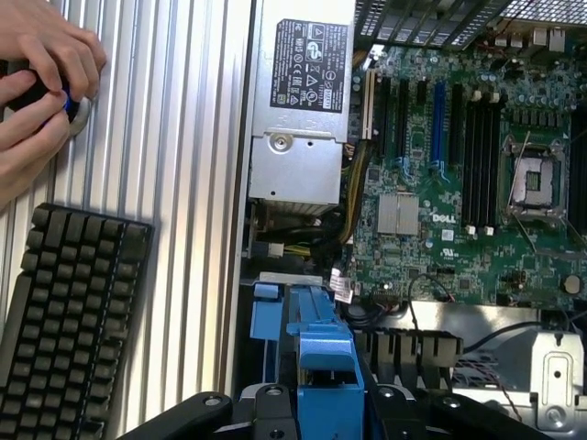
(1) How far does pixel (x=448, y=152) lie from the point of view of this shot?
Solution: 39.8 cm
(2) I need to know which is nearer the camera, pixel (x=291, y=60) or pixel (x=426, y=111).
Solution: Pixel (x=291, y=60)
(3) Is it more than 90 cm from the camera to pixel (x=157, y=384)?
Solution: No
(4) Give me the direct distance from pixel (x=448, y=152) to pixel (x=22, y=175).
Solution: 45.8 cm
(5) How far is pixel (x=291, y=60) located from pixel (x=157, y=384)?
Solution: 36.4 cm
(6) Estimate how far from the lens pixel (x=62, y=340) is.
Solution: 36.0 cm
(7) What's the range from the camera to pixel (x=22, y=175)?
Solution: 37.6 cm
(8) what is distance of pixel (x=544, y=213) to the camera
Solution: 39.7 cm
